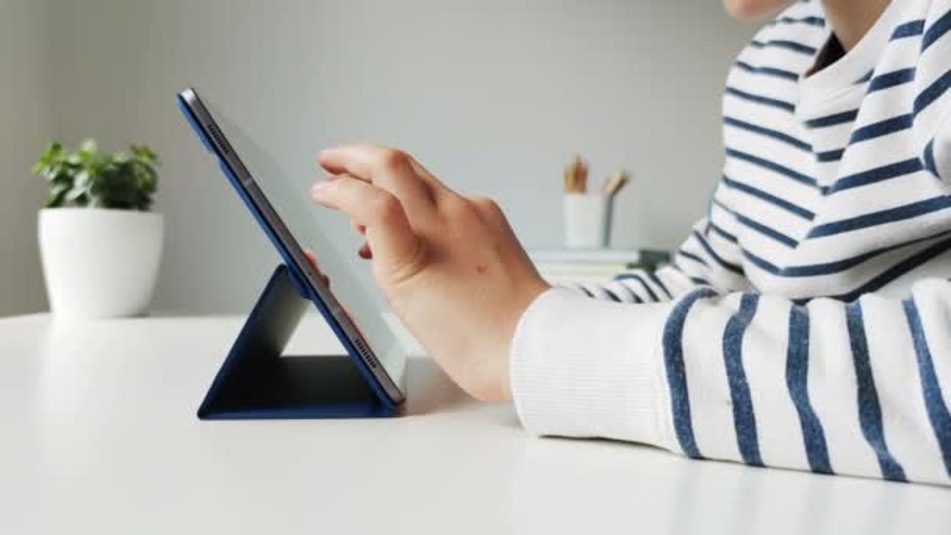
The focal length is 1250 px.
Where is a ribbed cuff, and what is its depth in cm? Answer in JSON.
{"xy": [588, 368], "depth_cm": 54.9}
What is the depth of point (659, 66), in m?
2.055
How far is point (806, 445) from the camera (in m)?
0.505
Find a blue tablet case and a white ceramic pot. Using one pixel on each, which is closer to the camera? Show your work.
Blue tablet case: pixel (268, 365), depth ≈ 64.8 cm
White ceramic pot: pixel (99, 260), depth ≈ 109.7 cm
Depths: 64.8 < 109.7
Closer: blue tablet case
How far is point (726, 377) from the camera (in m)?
0.526
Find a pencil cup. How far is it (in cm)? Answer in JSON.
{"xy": [587, 221], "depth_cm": 189.8}
